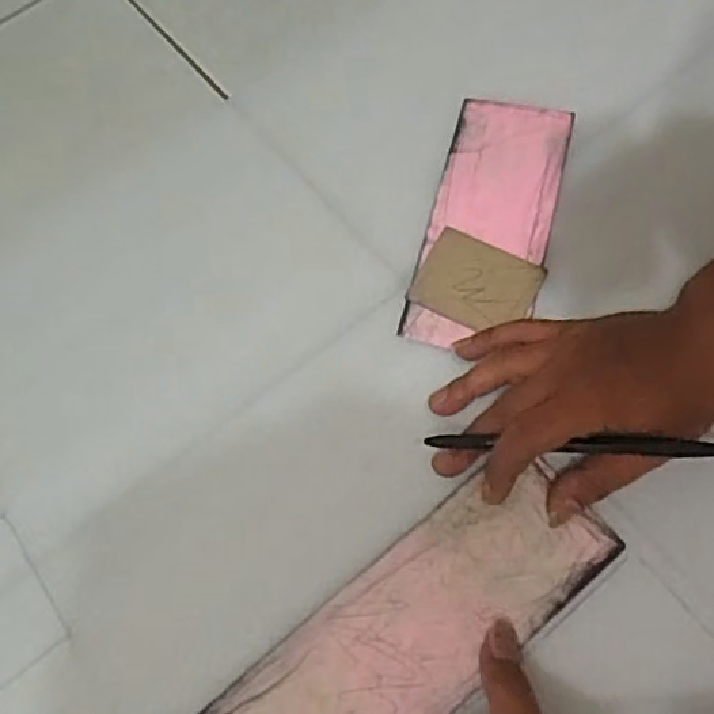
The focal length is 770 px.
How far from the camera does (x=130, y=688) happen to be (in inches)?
16.12

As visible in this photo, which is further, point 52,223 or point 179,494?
point 52,223

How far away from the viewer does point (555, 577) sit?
40.8 cm

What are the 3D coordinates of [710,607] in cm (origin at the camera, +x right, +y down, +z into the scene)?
(17.8, 12.5, 39.3)

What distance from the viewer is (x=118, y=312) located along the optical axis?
50.3cm

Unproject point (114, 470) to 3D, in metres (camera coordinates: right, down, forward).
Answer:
(-0.139, 0.064, 0.456)

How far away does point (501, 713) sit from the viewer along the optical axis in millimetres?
351

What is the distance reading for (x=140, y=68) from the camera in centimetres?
56.7

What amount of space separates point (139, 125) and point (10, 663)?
1.144 ft

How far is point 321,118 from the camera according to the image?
0.539m

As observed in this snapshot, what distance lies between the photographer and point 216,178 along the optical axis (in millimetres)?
527

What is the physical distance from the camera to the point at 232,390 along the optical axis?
468mm

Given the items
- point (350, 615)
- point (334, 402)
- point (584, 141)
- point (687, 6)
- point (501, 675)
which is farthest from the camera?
point (687, 6)

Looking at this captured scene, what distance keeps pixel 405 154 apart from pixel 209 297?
16.3 cm

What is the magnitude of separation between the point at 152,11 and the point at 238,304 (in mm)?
264

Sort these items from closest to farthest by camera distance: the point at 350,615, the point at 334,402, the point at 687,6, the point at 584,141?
the point at 350,615, the point at 334,402, the point at 584,141, the point at 687,6

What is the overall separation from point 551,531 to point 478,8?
15.37 inches

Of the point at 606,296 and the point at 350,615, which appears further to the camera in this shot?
the point at 606,296

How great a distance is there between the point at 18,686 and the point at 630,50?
1.811 feet

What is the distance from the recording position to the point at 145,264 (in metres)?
0.511

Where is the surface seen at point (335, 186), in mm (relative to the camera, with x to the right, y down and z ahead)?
(-14, -116, 519)

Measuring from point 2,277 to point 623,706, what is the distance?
44.6cm

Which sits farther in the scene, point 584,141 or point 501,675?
point 584,141
